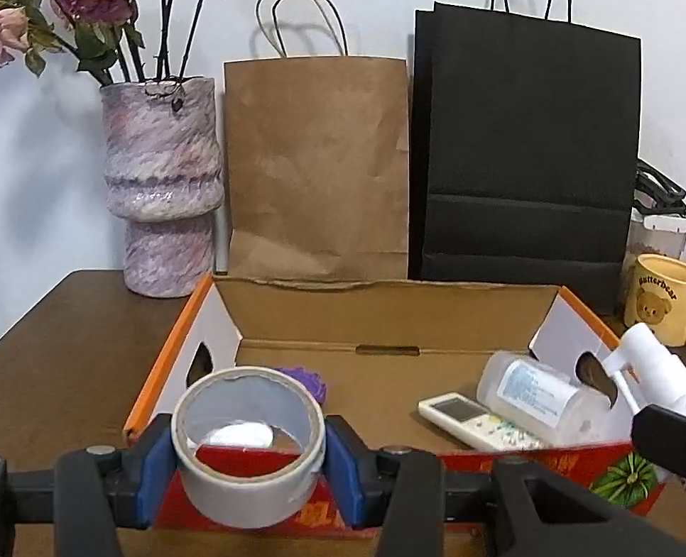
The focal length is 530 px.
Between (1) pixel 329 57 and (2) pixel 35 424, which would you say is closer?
(2) pixel 35 424

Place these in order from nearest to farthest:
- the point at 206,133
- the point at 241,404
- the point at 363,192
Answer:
1. the point at 241,404
2. the point at 206,133
3. the point at 363,192

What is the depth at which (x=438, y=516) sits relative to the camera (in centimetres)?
7.9

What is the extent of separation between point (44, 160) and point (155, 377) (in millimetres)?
488

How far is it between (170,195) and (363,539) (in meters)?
0.390

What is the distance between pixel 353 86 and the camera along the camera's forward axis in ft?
1.825

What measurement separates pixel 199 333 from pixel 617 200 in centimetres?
47.9

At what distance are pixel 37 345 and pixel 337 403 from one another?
11.74 inches

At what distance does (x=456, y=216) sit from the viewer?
557 mm

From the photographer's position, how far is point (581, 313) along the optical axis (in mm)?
429

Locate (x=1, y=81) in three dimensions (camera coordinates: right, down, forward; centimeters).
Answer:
(-45.1, -27.8, 57.4)

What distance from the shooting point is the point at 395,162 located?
581mm

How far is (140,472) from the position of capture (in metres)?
0.099

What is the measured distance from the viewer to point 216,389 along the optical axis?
152 millimetres

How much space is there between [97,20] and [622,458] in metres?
0.527

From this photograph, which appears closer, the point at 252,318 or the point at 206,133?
the point at 252,318

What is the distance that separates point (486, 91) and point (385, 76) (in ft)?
0.370

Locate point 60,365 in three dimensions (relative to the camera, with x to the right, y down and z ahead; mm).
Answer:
(-255, 79, 429)

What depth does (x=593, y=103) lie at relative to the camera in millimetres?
517

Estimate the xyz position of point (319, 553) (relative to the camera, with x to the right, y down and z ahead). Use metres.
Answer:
(-0.009, 0.153, 0.269)

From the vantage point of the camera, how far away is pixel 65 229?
25.86 inches

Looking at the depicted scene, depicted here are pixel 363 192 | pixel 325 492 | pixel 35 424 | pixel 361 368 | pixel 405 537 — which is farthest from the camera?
pixel 363 192

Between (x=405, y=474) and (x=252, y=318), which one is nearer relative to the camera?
(x=405, y=474)
